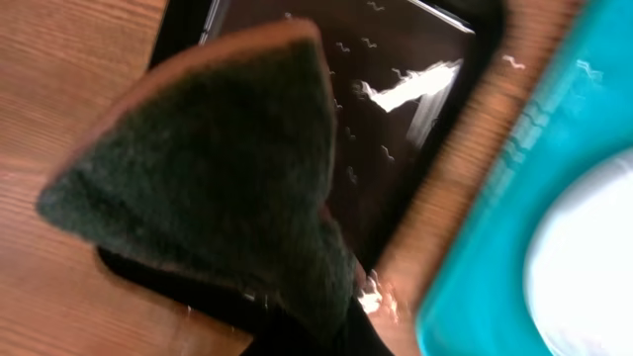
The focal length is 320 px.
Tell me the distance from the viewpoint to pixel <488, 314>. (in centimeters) approx. 25.2 cm
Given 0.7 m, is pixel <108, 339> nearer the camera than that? yes
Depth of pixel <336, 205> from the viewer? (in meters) approx. 0.240 m
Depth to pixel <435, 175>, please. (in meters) approx. 0.230 m
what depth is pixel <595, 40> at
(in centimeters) approx. 20.0 cm
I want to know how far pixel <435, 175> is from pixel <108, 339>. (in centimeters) approx. 31.9 cm
